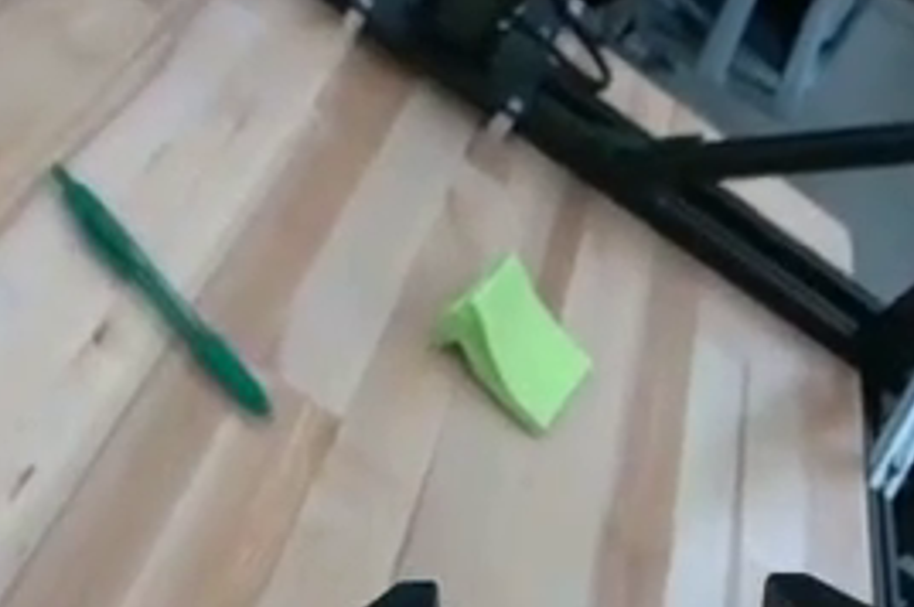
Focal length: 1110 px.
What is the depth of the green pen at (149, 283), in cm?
48.6
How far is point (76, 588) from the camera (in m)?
0.376
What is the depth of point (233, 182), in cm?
53.8
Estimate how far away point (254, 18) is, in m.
0.628
